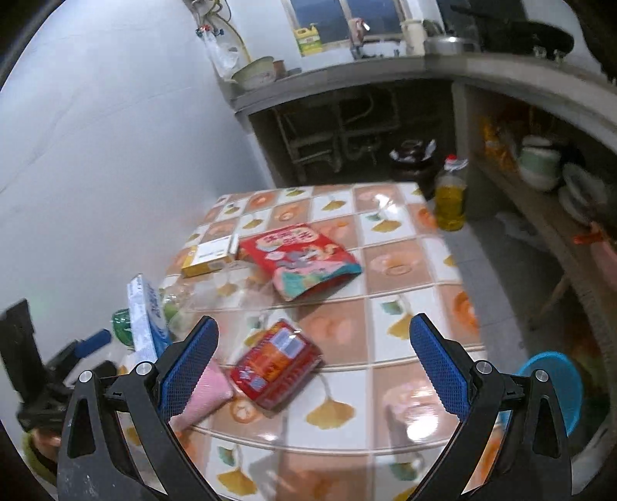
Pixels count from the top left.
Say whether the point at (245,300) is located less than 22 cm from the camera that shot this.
No.
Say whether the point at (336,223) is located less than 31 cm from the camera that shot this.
No.
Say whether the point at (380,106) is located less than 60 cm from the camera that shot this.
No.
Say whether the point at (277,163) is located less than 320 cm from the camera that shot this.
Yes.
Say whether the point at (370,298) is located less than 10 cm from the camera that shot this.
No.
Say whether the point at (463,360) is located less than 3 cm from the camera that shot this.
No.
